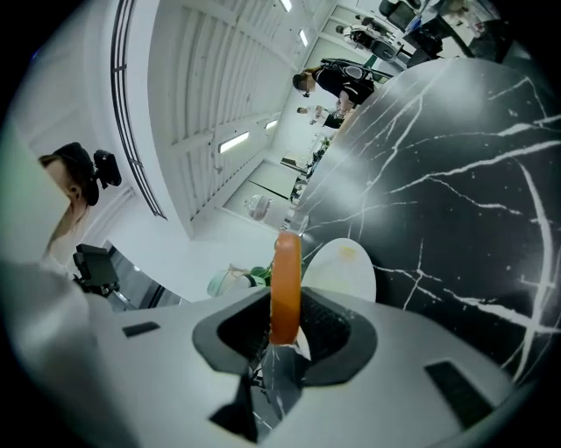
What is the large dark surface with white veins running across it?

A marble-patterned tabletop

Compare the depth of the surface at <247, 170> and the surface at <358, 166>; which is closer to the camera?

surface at <358, 166>

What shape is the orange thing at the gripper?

It is long and narrow with a rounded end.

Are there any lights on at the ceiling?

Yes, several are lit

